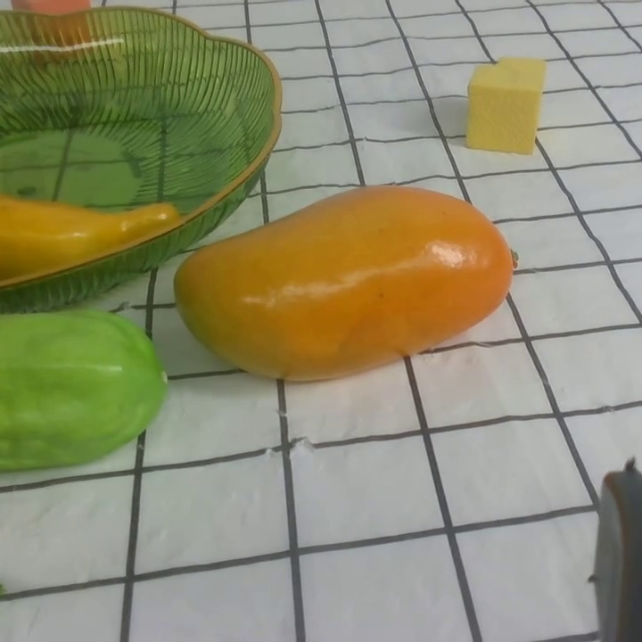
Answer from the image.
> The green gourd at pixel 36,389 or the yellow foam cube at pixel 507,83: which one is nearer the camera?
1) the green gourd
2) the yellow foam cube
1
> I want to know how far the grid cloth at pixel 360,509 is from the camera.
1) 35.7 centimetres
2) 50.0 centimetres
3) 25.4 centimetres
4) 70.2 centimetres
3
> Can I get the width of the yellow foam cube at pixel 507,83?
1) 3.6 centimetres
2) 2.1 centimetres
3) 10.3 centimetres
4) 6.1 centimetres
1
